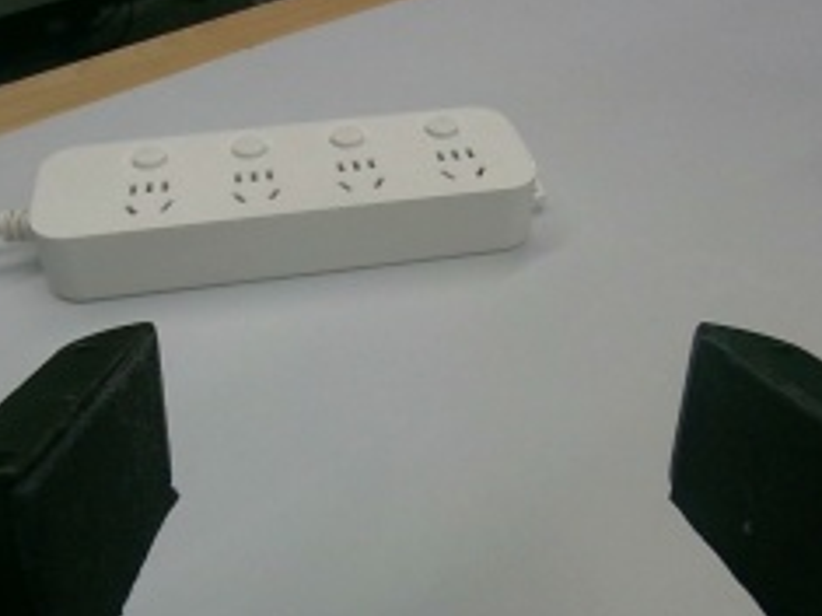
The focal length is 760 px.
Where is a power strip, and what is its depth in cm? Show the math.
Location: (187, 211)
Edge pixels: (34, 229), (534, 170)
Apparent size = √((534 − 34)² + (229 − 170)²) = 503 px
Physical size ≈ 20.0 cm
Depth = focal length × physical size ÷ apparent size = 760 × 20.0 ÷ 503 = 30.2 cm
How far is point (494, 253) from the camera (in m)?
0.33
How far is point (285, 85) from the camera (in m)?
0.43
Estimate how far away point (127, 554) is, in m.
0.09
